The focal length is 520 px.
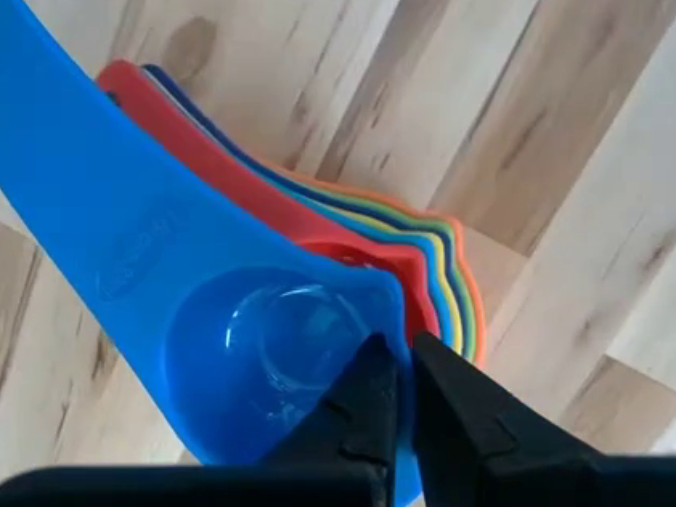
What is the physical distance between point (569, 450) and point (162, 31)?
208 millimetres

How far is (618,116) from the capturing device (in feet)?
0.608

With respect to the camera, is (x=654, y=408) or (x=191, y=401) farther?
(x=654, y=408)

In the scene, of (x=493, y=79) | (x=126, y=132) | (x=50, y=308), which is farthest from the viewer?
(x=50, y=308)

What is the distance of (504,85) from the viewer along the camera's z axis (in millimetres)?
190

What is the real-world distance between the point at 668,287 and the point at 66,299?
0.816ft

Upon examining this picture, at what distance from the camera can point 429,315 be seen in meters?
0.135

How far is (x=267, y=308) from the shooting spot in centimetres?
11.1

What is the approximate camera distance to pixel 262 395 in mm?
112

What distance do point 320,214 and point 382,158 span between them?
69 millimetres

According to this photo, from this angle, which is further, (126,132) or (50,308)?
(50,308)

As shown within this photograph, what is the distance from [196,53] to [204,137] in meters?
0.091

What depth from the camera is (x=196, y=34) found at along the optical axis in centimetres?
20.6

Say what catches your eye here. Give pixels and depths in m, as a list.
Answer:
- blue measuring cup (151,231): 0.106 m

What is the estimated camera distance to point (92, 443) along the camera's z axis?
0.802 ft

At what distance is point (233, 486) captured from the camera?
34 mm

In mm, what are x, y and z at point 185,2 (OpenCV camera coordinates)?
(-59, -97, 205)

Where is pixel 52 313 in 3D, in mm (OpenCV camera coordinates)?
(-128, 27, 236)
